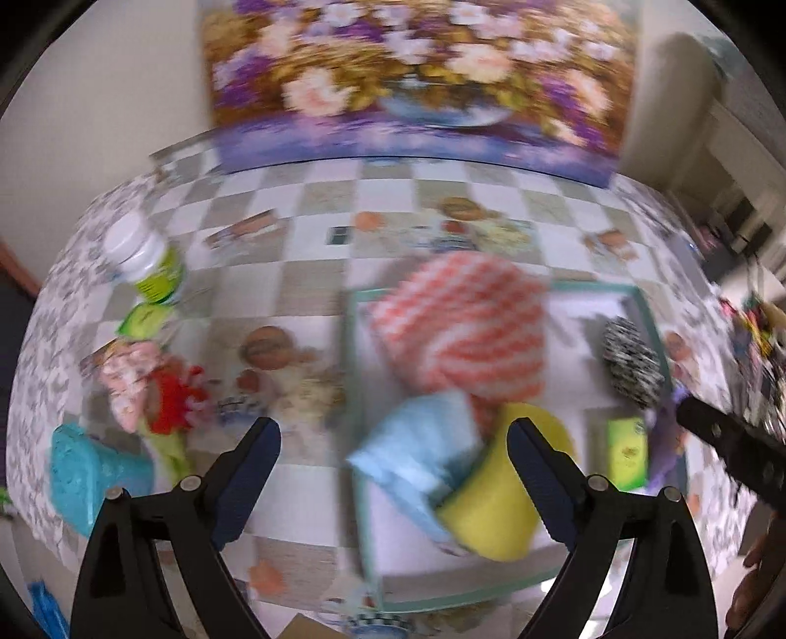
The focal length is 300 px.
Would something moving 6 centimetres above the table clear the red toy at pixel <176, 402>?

yes

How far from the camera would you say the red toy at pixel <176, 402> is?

about 18.8 centimetres

